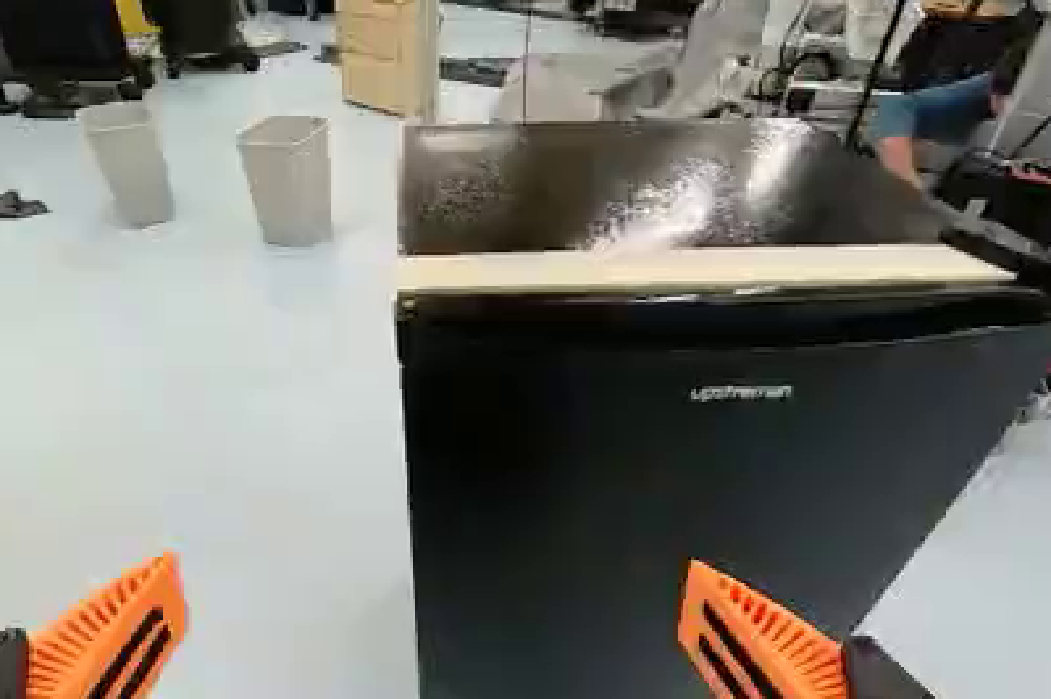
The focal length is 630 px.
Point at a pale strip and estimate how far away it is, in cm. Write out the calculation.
Pixel: (702, 269)
Edges: (397, 278), (988, 265)
Apparent span = sqrt((988 - 397)^2 + (278 - 265)^2) = 591 px
Actual span: about 42.2 cm
Distance from the camera = focal length * actual span / apparent span = 630 * 42.2 / 591 = 45.0 cm
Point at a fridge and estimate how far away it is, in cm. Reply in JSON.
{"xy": [587, 190], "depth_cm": 55.0}
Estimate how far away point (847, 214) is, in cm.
51.4
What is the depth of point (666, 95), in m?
3.437
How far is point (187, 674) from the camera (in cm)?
105.5
